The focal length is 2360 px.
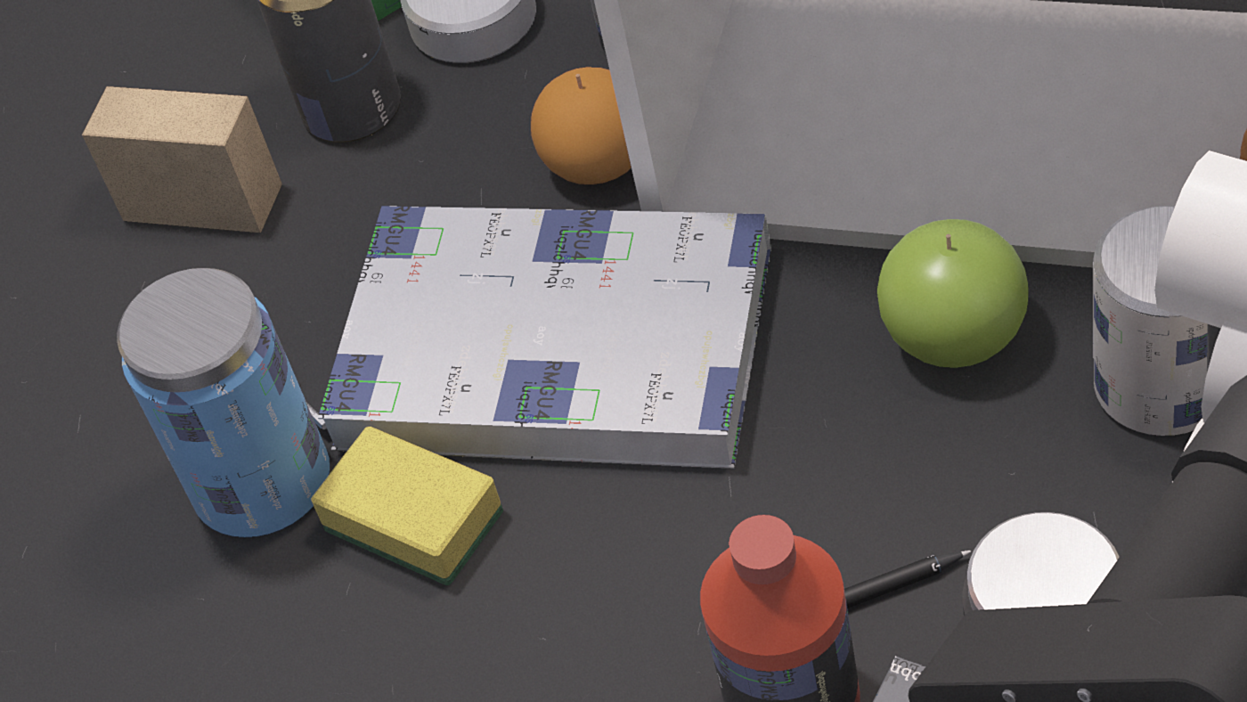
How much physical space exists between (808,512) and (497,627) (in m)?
0.18

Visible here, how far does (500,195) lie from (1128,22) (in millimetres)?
400

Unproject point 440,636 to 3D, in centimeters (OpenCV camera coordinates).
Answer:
(-9.8, 15.2, 125.9)

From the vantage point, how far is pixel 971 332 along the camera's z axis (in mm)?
1267

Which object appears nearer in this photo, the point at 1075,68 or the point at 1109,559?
the point at 1109,559

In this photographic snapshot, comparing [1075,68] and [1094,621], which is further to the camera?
[1075,68]

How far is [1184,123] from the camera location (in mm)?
1385

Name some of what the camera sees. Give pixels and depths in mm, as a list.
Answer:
- jar [223,401]: 1223 mm
- pen [900,577]: 1225 mm

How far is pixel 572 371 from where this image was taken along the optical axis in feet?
4.32

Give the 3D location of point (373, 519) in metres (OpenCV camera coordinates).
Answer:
(-0.135, 0.091, 1.274)

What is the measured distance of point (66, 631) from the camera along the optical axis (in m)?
1.30

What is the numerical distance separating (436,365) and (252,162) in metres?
0.20

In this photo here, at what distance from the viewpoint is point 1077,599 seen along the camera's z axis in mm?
1088

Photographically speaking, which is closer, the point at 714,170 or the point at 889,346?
the point at 889,346

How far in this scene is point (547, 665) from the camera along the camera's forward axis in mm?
1237

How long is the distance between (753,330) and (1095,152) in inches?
9.02

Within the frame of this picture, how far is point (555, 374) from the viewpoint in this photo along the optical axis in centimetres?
131.8

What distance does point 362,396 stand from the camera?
1.33 meters
